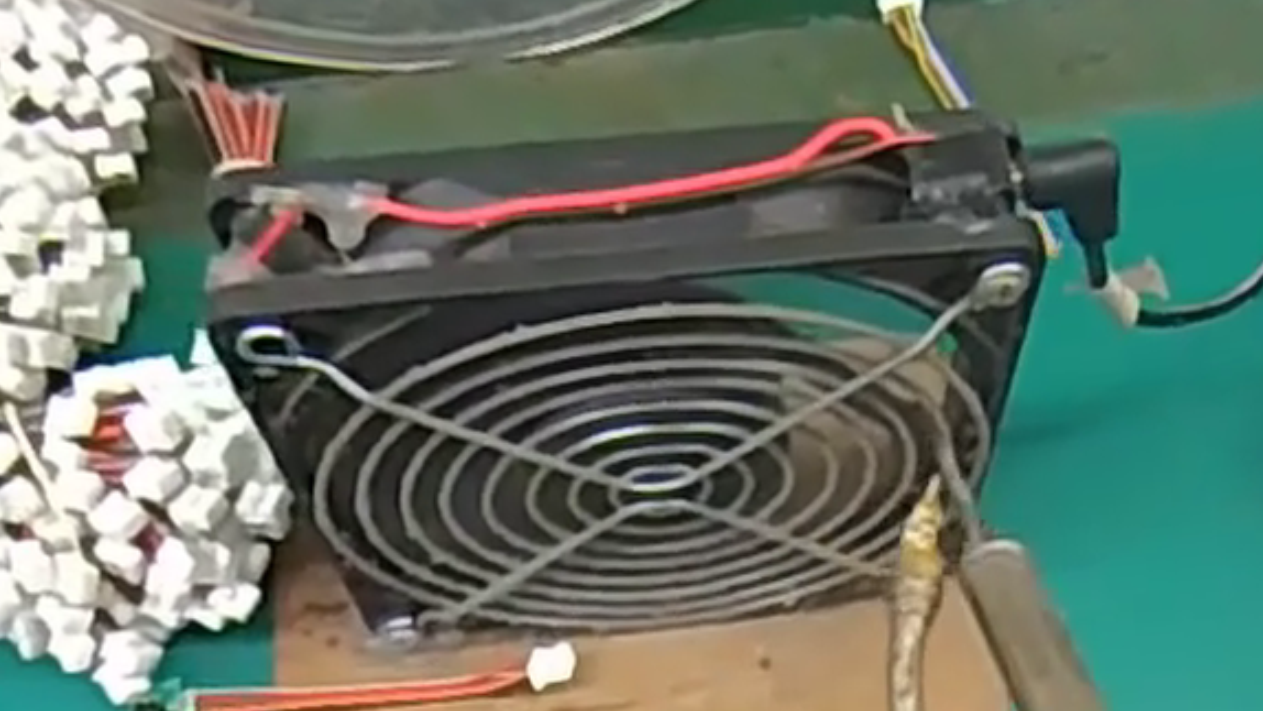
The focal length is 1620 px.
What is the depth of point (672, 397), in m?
0.267
